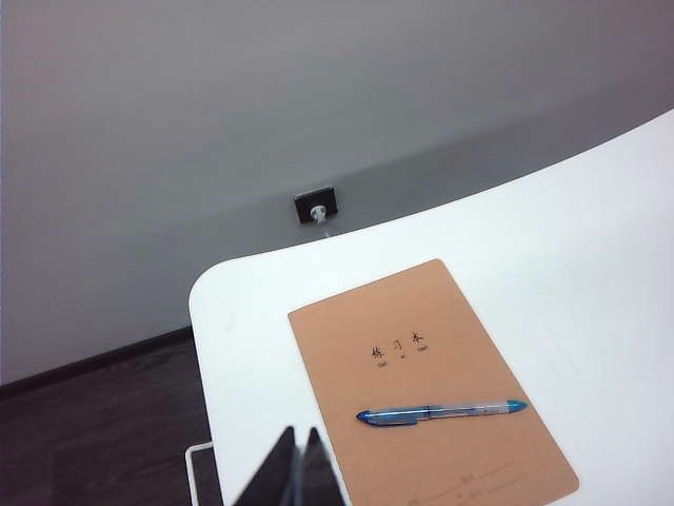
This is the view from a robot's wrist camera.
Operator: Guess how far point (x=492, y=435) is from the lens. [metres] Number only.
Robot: 0.425
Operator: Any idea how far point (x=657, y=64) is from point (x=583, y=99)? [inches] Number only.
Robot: 6.6
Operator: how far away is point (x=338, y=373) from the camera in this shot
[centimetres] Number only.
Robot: 47.3
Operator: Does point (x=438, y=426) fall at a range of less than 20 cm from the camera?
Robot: nope
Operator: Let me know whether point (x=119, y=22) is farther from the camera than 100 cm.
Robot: nope
